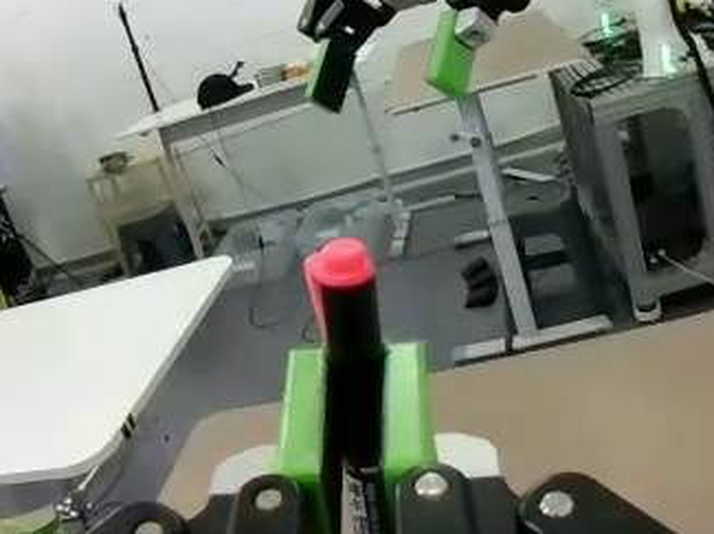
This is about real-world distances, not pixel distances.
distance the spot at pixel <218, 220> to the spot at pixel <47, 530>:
10 ft
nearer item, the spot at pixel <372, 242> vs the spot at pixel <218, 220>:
The spot at pixel <372, 242>
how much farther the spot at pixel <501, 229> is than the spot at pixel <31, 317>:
3 ft
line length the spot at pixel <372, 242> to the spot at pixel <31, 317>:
8 ft
